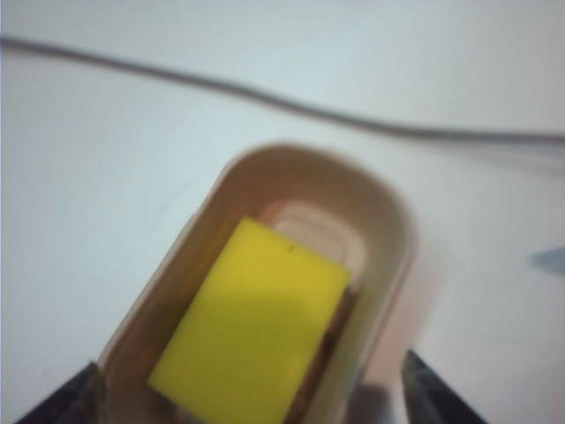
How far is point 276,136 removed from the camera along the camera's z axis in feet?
0.95

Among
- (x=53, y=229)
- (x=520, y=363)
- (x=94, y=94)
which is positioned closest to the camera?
(x=520, y=363)

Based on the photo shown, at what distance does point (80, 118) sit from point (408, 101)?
0.24m

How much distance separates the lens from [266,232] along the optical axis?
230 mm

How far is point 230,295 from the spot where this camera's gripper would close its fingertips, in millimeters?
124

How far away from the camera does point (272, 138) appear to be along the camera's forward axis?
288 millimetres

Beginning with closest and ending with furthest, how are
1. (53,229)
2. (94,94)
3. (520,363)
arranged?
(520,363), (53,229), (94,94)

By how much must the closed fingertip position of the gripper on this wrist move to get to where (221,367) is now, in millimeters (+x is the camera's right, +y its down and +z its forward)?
(-26, 40, 109)

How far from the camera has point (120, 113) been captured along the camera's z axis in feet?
0.99

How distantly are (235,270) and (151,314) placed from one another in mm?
48

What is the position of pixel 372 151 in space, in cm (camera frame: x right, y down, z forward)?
(5.8, -4.3, 28.2)

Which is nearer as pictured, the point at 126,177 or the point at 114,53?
the point at 126,177

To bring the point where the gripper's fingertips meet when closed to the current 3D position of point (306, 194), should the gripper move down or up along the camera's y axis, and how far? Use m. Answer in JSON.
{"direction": "up", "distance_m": 0.050}

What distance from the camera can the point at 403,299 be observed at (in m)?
0.24

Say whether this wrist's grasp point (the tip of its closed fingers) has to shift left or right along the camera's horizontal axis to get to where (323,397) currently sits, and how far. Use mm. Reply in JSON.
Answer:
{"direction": "right", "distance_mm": 28}

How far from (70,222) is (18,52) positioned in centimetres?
16.5

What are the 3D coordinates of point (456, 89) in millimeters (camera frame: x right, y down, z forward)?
(124, -91, 299)

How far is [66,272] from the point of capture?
258mm

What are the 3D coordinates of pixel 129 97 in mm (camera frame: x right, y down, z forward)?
(-122, -88, 306)

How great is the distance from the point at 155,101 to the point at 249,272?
0.538 ft

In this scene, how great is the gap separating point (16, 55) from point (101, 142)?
4.72 inches

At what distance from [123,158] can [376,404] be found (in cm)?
23.0

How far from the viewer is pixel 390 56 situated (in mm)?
313

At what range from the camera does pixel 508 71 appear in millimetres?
302

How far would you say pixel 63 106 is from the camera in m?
0.30

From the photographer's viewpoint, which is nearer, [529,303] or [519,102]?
[529,303]
